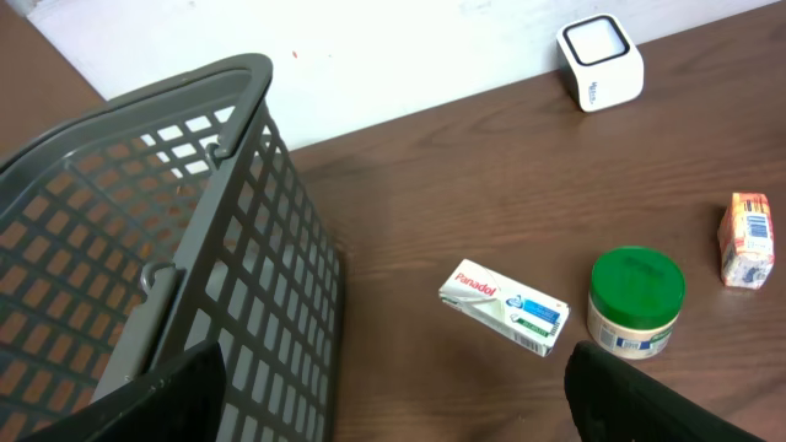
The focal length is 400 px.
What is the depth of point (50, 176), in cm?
39.6
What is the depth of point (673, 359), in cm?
34.3
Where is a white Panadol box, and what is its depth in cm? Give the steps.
Position in the image: (509, 306)
Edges: (449, 278), (559, 332)
Size in the image = sqrt((559 - 449)^2 + (332 - 278)^2) = 123 px
Real size ≈ 12.1 cm
Depth = focal length * real size / size in the image = 400 * 12.1 / 123 = 39.3 cm
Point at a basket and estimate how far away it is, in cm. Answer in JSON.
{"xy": [160, 219], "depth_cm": 47.3}
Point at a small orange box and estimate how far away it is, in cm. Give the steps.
Position in the image: (746, 235)
Edges: (743, 192), (748, 287)
Size in the image = sqrt((748 - 743)^2 + (287 - 192)^2) = 95 px
Real size ≈ 8.5 cm
Depth = focal length * real size / size in the image = 400 * 8.5 / 95 = 35.8 cm
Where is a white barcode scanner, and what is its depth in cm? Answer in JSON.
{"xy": [602, 63], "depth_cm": 54.0}
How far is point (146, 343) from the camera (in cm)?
16.3
